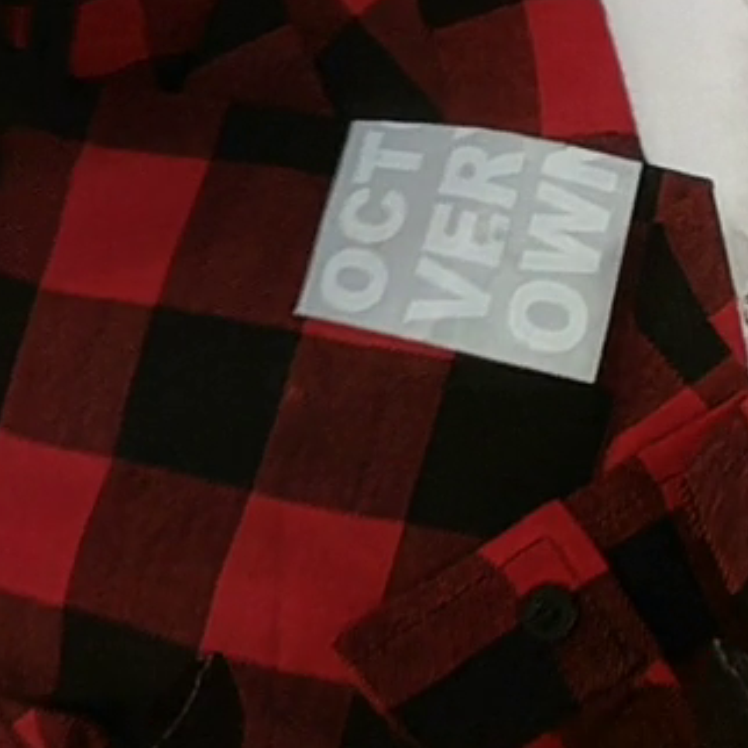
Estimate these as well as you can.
Would nudging the camera leftward bring the cloth located at (103, 475) closer to the middle of the view?
Answer:
Yes.
Rotating the image by a full turn, which half holds the black button located at (551, 614), left or right?
Answer:
Right.
